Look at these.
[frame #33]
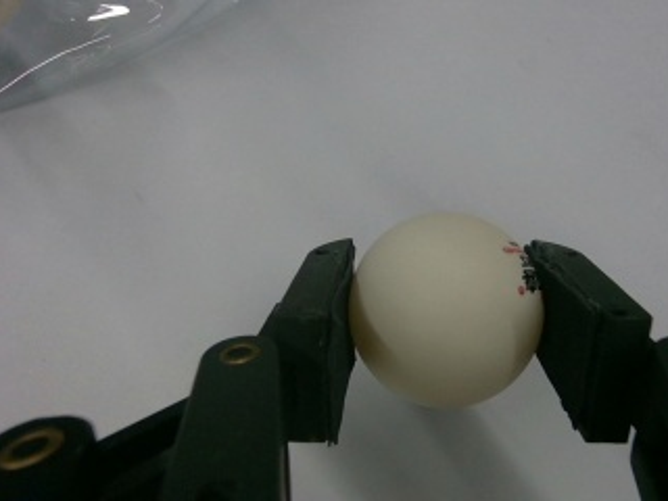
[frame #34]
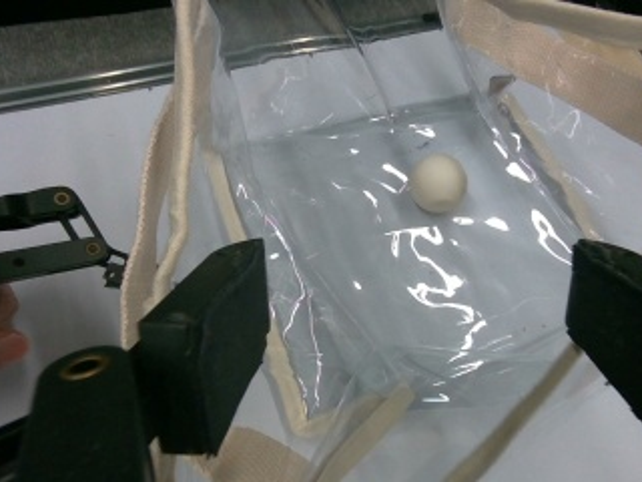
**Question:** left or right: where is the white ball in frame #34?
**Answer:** right

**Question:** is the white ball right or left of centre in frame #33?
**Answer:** right

